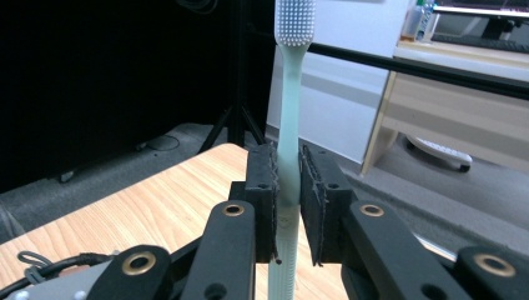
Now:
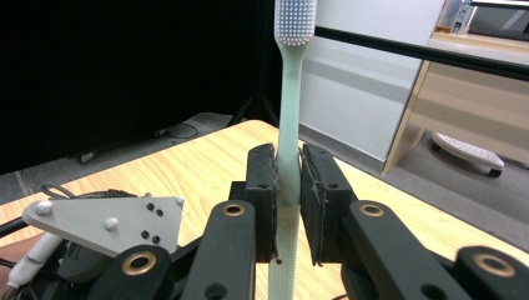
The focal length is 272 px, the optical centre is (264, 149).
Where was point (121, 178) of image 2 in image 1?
[98, 215]
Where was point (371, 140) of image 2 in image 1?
[348, 144]
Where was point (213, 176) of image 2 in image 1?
[187, 207]
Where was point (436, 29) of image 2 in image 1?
[401, 38]
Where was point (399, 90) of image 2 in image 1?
[371, 95]
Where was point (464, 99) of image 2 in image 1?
[431, 103]
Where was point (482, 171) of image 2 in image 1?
[453, 167]
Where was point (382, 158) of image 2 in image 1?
[359, 160]
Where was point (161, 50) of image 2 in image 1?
[138, 66]
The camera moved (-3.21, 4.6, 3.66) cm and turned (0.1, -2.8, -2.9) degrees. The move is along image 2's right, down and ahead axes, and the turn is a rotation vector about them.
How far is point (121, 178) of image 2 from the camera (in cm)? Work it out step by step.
Same point in image 1: (98, 215)
Lens distortion: small
With the camera's turn undone = (98, 215) rotated by (-0.1, 2.8, 2.9) degrees = (113, 206)
Disparity in y = 206 - 178 = 28 px
Pixels from centre = 206 - 149 = 57 px
Depth = (focal length * move down - pixels from centre * move ahead) / disparity = (272 * 4.6 - 57 * 3.66) / 28 = (1251.2 - 208.62) / 28 = 1042.58 / 28 = 37.2 cm
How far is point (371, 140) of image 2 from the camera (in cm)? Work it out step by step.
Same point in image 1: (348, 144)
Lens distortion: small
With the camera's turn undone = (348, 144) rotated by (-0.1, 2.8, 2.9) degrees = (363, 149)
Disparity in y = 149 - 140 = 9 px, too small to triangulate
Depth: about 150.8 cm
